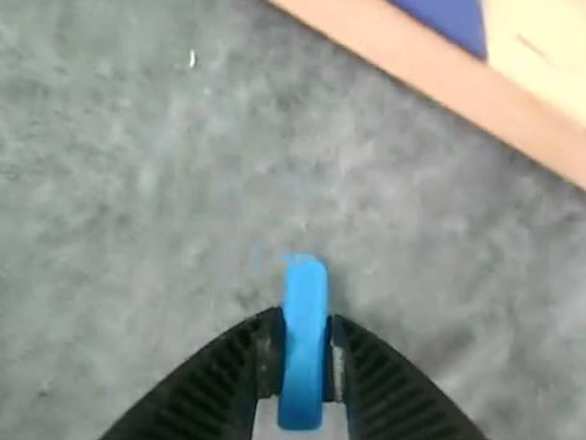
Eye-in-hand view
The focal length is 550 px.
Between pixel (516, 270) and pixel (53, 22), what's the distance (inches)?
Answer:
4.3 inches
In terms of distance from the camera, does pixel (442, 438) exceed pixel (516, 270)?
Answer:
nope
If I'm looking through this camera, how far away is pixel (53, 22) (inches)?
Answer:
4.3 inches
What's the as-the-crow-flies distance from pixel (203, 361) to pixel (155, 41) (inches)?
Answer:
2.4 inches
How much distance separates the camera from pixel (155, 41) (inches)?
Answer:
4.3 inches
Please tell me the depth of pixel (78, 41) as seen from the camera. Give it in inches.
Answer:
4.4 inches
